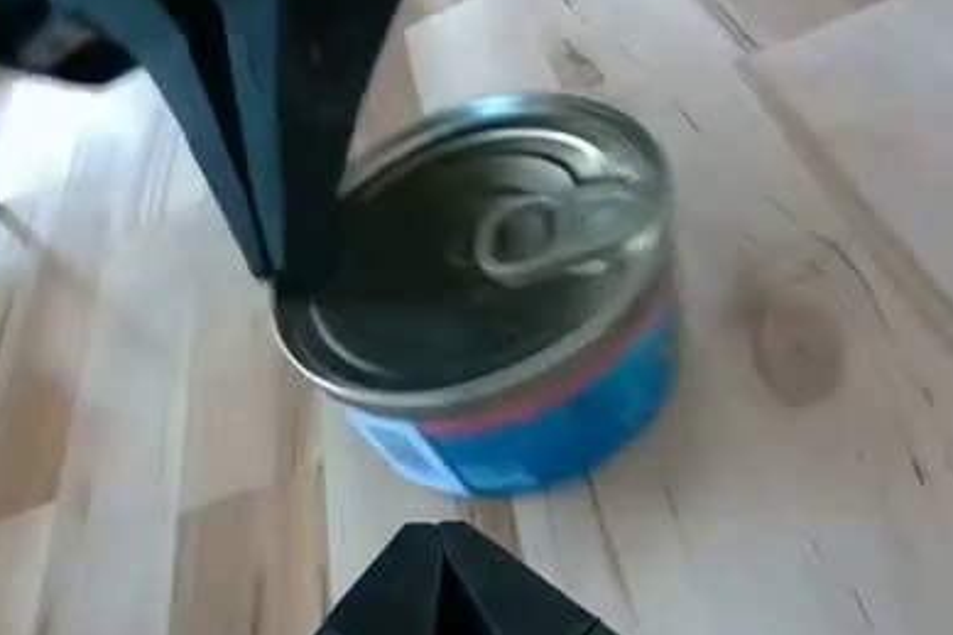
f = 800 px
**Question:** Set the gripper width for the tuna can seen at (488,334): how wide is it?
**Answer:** Around 7.6 cm

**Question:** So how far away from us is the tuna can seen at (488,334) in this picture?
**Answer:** Around 15.1 cm

